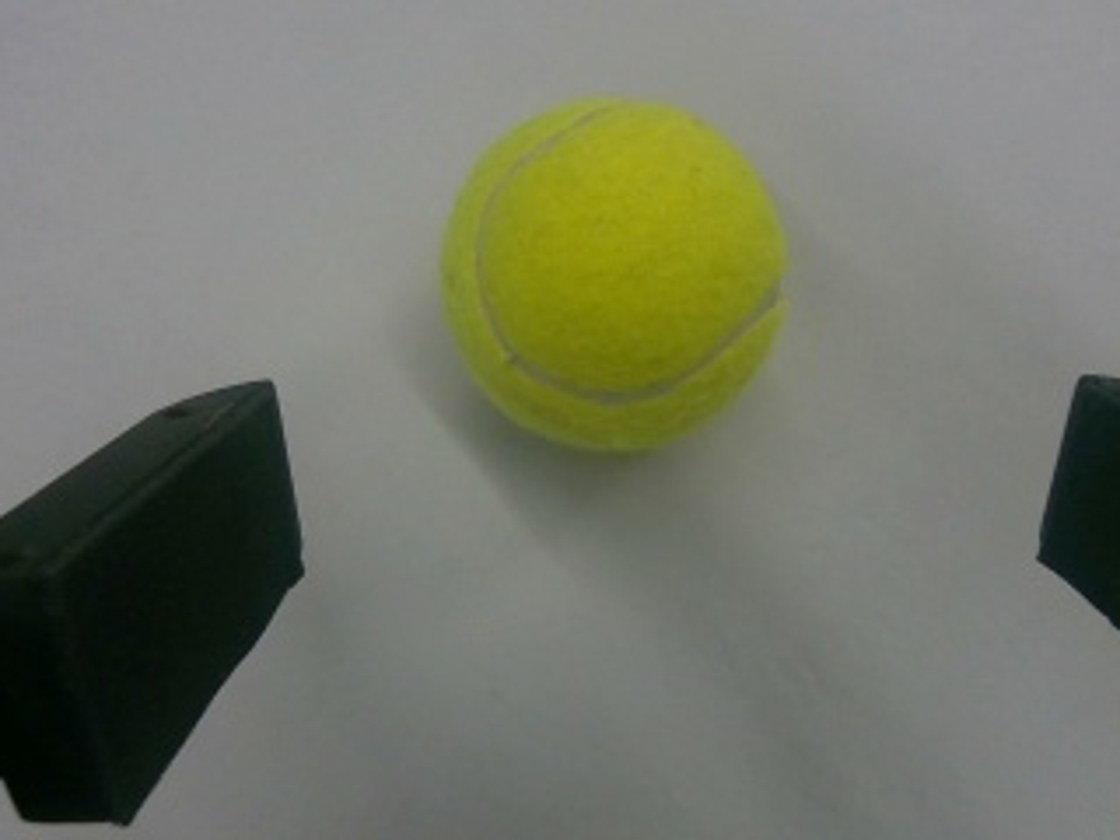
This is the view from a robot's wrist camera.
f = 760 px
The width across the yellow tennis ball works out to 5.9 centimeters.
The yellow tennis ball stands 6.4 centimeters high.
